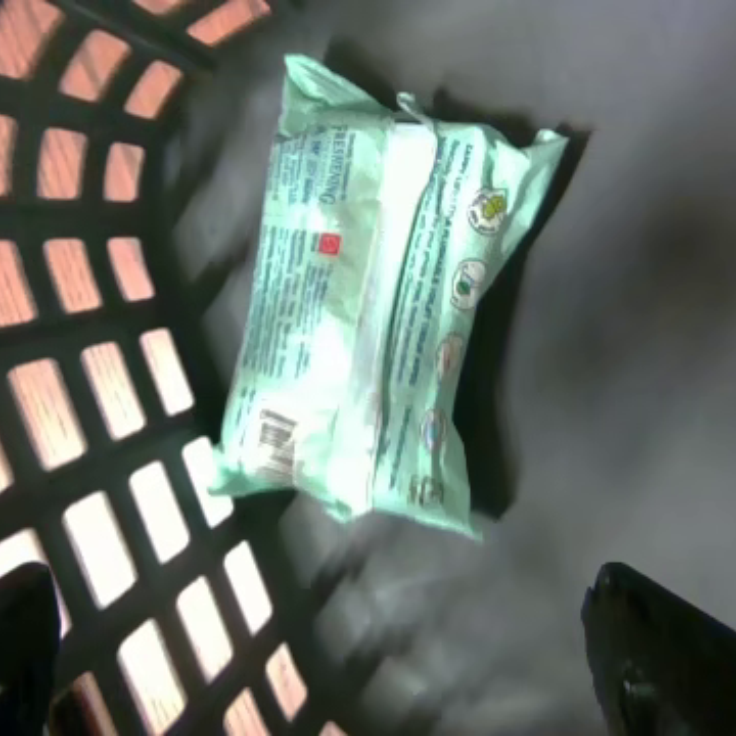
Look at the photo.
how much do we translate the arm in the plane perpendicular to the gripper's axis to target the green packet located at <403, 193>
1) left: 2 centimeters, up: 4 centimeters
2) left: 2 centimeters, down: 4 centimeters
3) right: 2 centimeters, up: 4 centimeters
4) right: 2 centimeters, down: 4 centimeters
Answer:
3) right: 2 centimeters, up: 4 centimeters
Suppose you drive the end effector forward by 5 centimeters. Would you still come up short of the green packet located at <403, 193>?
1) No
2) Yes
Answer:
2) Yes
